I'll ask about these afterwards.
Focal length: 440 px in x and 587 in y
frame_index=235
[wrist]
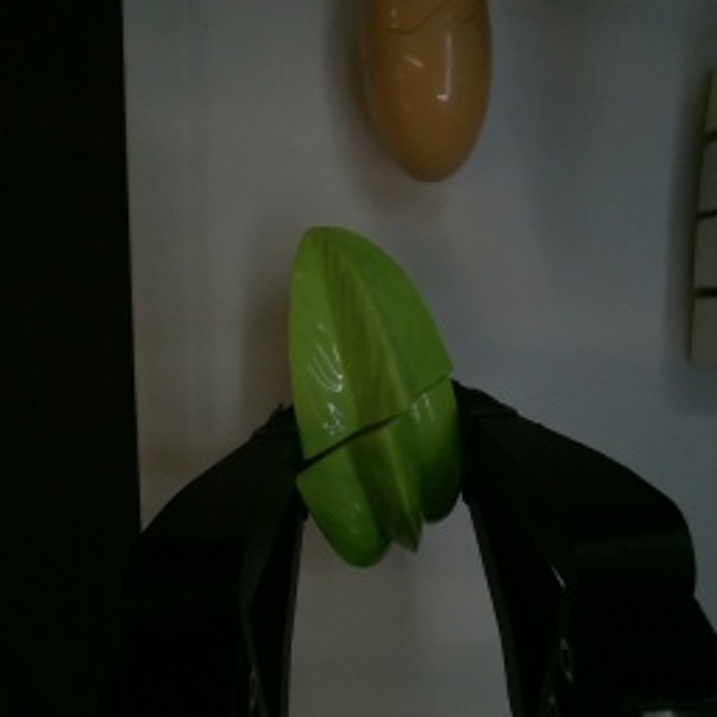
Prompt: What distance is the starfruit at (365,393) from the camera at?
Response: 10.5 centimeters.

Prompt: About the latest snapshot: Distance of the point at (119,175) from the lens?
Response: 16.6 centimeters.

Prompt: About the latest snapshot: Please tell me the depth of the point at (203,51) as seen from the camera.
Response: 16.8 centimeters.

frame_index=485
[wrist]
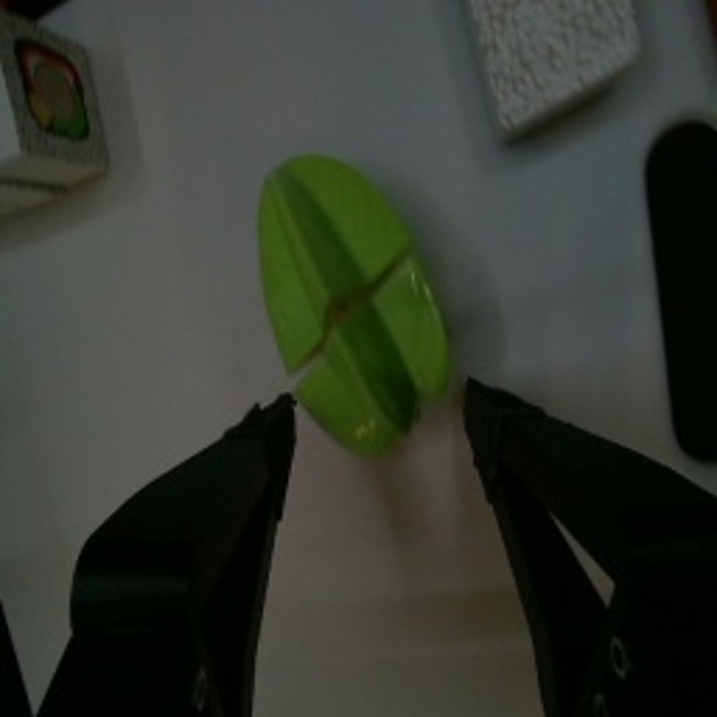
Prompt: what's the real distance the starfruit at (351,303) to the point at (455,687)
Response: 12.4 centimeters.

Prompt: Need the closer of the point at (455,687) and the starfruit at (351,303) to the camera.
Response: The starfruit at (351,303).

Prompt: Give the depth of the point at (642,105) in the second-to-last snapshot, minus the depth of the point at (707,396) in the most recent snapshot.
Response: 5.2 centimeters.

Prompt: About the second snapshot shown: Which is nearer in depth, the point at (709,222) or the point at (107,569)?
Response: The point at (107,569).

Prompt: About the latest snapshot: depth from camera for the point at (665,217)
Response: 13.0 centimeters.

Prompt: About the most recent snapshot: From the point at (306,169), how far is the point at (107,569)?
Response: 9.5 centimeters.

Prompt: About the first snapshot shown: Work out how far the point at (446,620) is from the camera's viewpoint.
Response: 18.0 centimeters.

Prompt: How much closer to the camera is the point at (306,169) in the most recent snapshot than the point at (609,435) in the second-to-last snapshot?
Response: 5.4 centimeters.

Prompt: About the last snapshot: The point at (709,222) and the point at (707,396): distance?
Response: 3.9 centimeters.

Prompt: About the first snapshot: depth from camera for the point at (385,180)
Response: 17.6 centimeters.

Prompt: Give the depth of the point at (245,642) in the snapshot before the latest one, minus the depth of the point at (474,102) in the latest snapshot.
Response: -6.8 centimeters.

